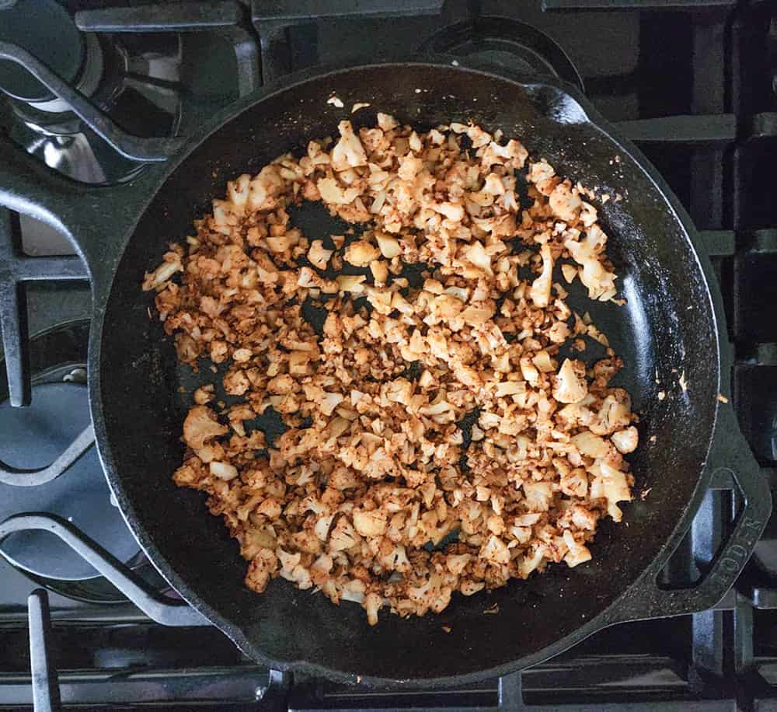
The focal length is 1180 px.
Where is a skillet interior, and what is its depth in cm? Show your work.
Position in the image: (631, 331)
Opposite edges: (141, 541), (687, 238)
Apparent span = sqrt((687 - 141)**2 + (541 - 238)**2) = 624 px
Actual span ~ 31.0 cm
Distance from the camera = focal length * actual span / apparent span = 1180 * 31.0 / 624 = 58.6 cm
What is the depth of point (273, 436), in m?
0.611
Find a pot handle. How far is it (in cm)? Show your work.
Position in the image: (730, 552)
Opposite edges: (668, 616), (752, 455)
Apparent span = sqrt((752 - 668)**2 + (616 - 455)**2) = 182 px
Actual span ~ 8.3 cm
Distance from the camera = focal length * actual span / apparent span = 1180 * 8.3 / 182 = 53.8 cm
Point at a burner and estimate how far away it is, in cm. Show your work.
Position in the image: (505, 47)
Opposite edges: (433, 34), (576, 68)
Apparent span = sqrt((576 - 433)**2 + (68 - 34)**2) = 147 px
Actual span ~ 7.4 cm
Distance from the camera = focal length * actual span / apparent span = 1180 * 7.4 / 147 = 59.4 cm
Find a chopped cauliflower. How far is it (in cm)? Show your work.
Position in the image: (398, 369)
Opposite edges: (332, 97), (465, 595)
Apparent span = sqrt((465 - 332)**2 + (595 - 97)**2) = 515 px
Actual span ~ 26.0 cm
Distance from the camera = focal length * actual span / apparent span = 1180 * 26.0 / 515 = 59.6 cm
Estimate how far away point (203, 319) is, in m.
0.593
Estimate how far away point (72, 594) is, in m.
0.622
